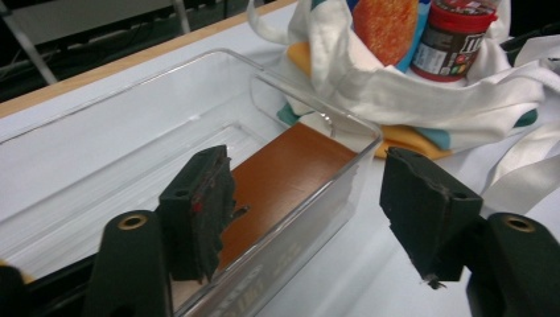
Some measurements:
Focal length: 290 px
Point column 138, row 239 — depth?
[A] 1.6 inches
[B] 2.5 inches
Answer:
B
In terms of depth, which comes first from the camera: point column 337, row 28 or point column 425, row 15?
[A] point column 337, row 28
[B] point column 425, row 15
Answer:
A
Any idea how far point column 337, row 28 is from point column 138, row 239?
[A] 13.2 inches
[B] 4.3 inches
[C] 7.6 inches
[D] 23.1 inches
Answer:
C
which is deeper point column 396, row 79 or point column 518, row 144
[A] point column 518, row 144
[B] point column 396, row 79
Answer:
A
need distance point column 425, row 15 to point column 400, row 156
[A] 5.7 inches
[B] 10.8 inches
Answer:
B
